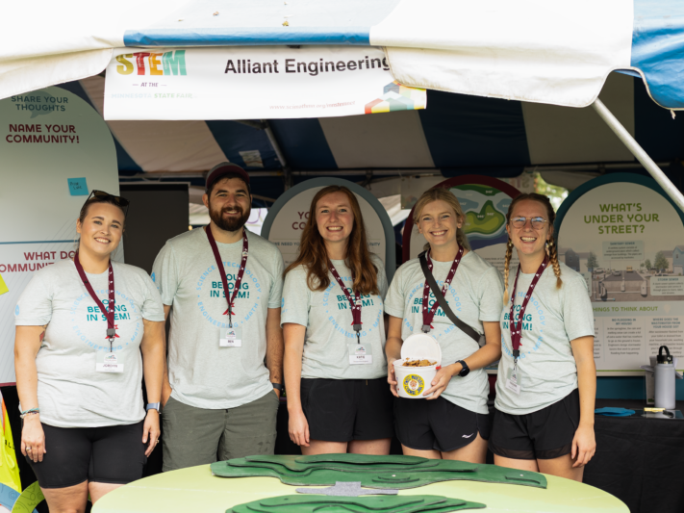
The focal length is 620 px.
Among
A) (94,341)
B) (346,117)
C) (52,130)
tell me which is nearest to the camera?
(94,341)

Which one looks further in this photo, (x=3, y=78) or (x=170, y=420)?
(x=170, y=420)

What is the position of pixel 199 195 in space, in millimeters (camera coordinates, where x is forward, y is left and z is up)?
(6192, 1431, 609)

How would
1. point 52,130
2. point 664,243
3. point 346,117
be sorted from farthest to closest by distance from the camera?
point 346,117
point 664,243
point 52,130

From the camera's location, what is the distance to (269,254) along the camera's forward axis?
2802 millimetres

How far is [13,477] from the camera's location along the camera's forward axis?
262 centimetres

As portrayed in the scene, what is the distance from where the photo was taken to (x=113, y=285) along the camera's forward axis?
7.85 ft

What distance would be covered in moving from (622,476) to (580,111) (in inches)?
89.0

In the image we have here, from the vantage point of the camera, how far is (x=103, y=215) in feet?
7.87

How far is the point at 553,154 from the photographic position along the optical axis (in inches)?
175

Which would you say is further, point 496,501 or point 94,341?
point 94,341

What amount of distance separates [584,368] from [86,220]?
78.1 inches

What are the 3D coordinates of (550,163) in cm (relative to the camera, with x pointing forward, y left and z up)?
(452, -152, 68)

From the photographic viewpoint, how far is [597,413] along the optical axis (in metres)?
3.14

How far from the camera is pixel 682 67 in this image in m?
1.78

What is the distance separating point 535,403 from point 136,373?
154 cm

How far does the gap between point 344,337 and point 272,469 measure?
2.22 feet

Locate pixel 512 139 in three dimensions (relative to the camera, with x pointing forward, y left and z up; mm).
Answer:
(4368, -1196, 825)

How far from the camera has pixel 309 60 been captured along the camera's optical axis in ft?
6.64

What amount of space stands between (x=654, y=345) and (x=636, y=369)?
172mm

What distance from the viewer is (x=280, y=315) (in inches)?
109

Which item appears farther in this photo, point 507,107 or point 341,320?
point 507,107

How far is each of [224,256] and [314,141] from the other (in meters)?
2.22
